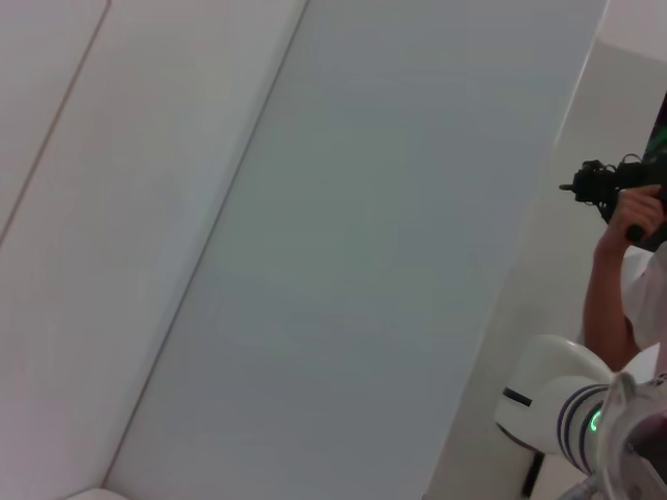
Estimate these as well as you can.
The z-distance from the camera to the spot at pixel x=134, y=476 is 0.795 m.
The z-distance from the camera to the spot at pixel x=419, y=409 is 0.769 m.
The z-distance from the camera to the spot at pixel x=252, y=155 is 0.825 m.
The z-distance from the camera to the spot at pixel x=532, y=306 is 1.679 m.
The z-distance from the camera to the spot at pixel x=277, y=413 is 0.784 m.
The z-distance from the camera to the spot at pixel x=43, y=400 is 0.602 m.
